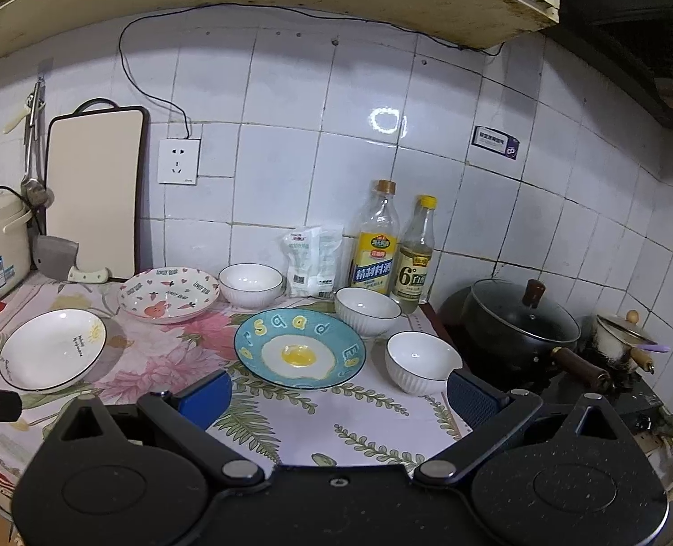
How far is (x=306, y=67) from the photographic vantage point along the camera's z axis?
542 mm

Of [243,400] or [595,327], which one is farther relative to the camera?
[595,327]

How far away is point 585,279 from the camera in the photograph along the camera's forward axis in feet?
2.584

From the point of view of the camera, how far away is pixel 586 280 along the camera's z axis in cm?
79.0

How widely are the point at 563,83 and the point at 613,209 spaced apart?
0.393 m

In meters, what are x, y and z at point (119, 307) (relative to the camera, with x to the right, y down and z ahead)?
(-0.411, 0.058, 0.535)

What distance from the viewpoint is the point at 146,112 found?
20.87 inches

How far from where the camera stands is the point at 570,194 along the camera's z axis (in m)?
0.680

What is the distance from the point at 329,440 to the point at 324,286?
352mm

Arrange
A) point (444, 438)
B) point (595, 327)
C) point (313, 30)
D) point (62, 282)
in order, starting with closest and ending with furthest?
point (444, 438) → point (313, 30) → point (62, 282) → point (595, 327)

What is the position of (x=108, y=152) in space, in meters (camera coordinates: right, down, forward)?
(-0.461, -0.256, 0.535)

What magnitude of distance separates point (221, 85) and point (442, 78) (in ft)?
1.406

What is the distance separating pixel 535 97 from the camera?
579 millimetres

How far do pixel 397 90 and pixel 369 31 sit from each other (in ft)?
0.446

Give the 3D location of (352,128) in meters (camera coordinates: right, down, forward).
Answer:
(0.031, -0.277, 0.601)

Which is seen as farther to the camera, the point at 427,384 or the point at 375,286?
the point at 375,286

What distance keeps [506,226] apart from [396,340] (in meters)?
0.424

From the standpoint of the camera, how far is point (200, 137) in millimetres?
578

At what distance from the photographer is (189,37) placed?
485mm

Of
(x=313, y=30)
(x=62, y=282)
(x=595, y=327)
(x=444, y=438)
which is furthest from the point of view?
(x=595, y=327)

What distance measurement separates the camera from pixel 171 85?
0.524m

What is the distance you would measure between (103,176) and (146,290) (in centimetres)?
26.2
